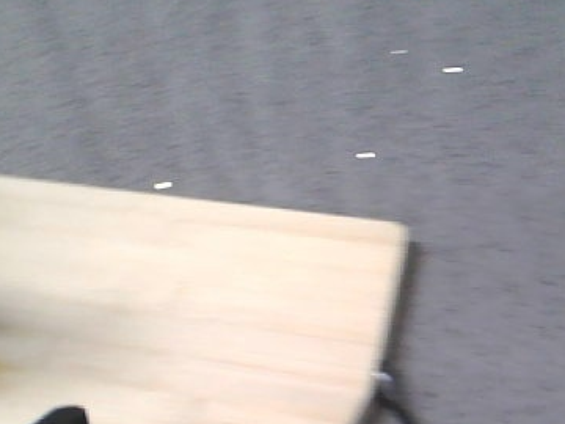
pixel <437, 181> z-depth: 42.7 centimetres
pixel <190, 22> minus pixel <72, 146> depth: 9.3 centimetres
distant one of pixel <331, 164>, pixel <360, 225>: pixel <331, 164>
